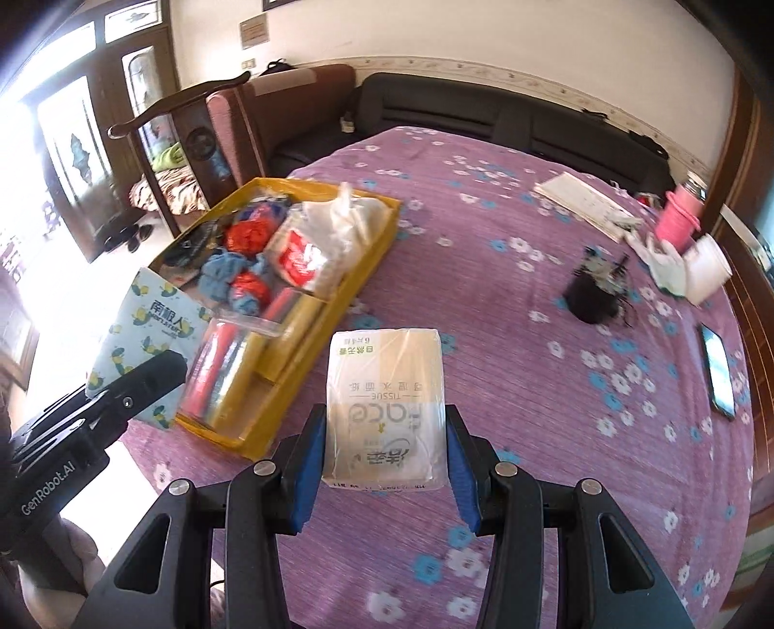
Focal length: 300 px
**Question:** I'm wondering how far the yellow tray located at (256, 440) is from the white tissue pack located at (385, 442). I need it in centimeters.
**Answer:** 11.6 centimeters

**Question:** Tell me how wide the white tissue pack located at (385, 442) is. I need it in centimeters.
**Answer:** 4.5 centimeters

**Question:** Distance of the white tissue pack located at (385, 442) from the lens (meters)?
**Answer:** 0.102 meters

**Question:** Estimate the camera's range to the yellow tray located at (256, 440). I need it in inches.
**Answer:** 6.9 inches

